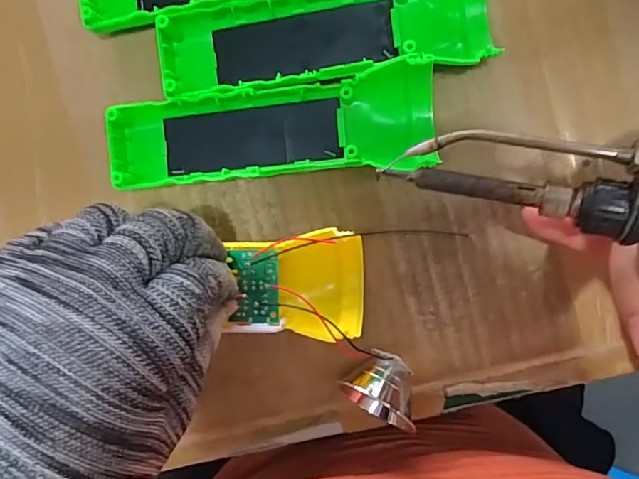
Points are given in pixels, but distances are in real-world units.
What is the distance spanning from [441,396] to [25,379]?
0.19 m

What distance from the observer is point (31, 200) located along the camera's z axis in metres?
0.26

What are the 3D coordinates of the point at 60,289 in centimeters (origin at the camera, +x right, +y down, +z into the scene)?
(-7.7, 1.5, 14.4)

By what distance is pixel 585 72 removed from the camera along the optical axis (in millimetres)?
245

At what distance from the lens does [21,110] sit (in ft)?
0.86

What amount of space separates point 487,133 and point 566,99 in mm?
107

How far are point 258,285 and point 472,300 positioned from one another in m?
0.11

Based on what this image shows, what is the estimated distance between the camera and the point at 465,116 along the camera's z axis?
0.809ft

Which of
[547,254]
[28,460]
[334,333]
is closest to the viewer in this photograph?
[28,460]

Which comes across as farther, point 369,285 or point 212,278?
point 369,285

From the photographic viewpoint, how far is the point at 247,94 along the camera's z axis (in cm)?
23.5

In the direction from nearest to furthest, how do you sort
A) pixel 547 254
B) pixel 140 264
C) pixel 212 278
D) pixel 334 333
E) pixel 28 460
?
pixel 28 460 → pixel 140 264 → pixel 212 278 → pixel 334 333 → pixel 547 254

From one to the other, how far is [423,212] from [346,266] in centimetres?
4.9

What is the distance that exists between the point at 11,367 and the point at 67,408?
0.02 m

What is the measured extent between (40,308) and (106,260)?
0.077 ft

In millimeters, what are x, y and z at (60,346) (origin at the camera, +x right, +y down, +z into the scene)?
(-72, 30, 135)

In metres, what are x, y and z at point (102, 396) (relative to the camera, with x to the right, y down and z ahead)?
(-0.061, 0.044, 0.136)

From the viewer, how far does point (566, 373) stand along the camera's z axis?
24.9 cm

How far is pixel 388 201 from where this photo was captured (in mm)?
251

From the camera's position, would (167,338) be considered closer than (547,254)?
Yes

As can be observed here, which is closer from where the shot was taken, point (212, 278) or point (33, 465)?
point (33, 465)

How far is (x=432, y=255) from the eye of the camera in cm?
25.1

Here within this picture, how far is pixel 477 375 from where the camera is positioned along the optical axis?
25.2cm
